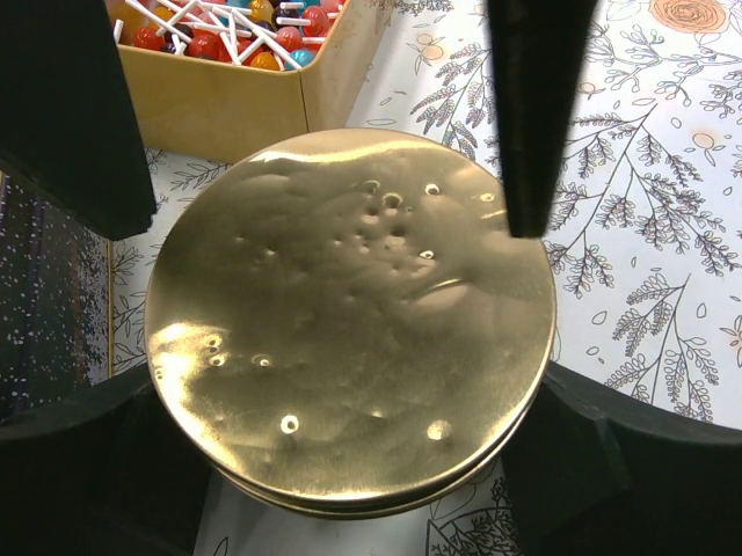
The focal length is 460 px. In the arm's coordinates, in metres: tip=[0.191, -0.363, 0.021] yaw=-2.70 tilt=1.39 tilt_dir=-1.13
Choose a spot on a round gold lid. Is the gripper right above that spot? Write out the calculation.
Round gold lid: at (349, 327)
Going straight down, the gripper lands at: (357, 337)
Offset right in the image ≈ -0.002 m
Offset up in the image ≈ -0.022 m (as if seen from straight overhead; perspective puts the point's pixel above the landing spot)
Image right, in the arm's axes = (cos(yaw), sin(yaw)) = (cos(-2.70), sin(-2.70)) = (-0.904, -0.427)
Image up, in the arm's axes = (-sin(yaw), cos(yaw)) = (0.427, -0.904)
Move = offset right · image right + offset up · image up = -0.002 · (-0.904, -0.427) + (-0.022) · (0.427, -0.904) = (-0.008, 0.021) m
Goal = tip + move = (0.191, -0.363) + (-0.008, 0.021) = (0.183, -0.342) m
Length of the move = √((-0.008)² + 0.021²) = 0.022 m
Lined up (within 0.02 m)? 0.022 ≥ 0.02, so no
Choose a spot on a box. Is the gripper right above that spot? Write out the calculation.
Box: at (202, 109)
Going straight down, the gripper lands at: (357, 337)
Offset right in the image ≈ -0.059 m
Offset up in the image ≈ 0.080 m
Image right, in the arm's axes = (cos(yaw), sin(yaw)) = (cos(-2.70), sin(-2.70)) = (-0.904, -0.427)
Image up, in the arm's axes = (-sin(yaw), cos(yaw)) = (0.427, -0.904)
Move = offset right · image right + offset up · image up = -0.059 · (-0.904, -0.427) + 0.080 · (0.427, -0.904) = (0.087, -0.047) m
Goal = tip + move = (0.191, -0.363) + (0.087, -0.047) = (0.278, -0.410) m
Length of the move = √(0.087² + (-0.047)²) = 0.099 m
Lined up (within 0.02 m)? 0.099 ≥ 0.02, so no
